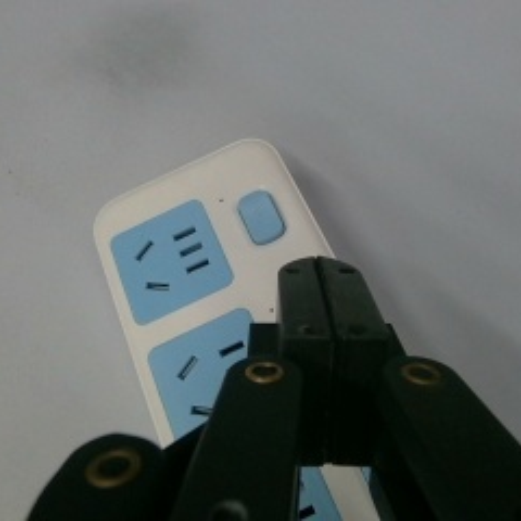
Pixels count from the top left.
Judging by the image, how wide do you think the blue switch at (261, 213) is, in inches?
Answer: Around 0.5 inches
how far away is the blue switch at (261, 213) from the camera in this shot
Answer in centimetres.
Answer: Around 15.3 centimetres
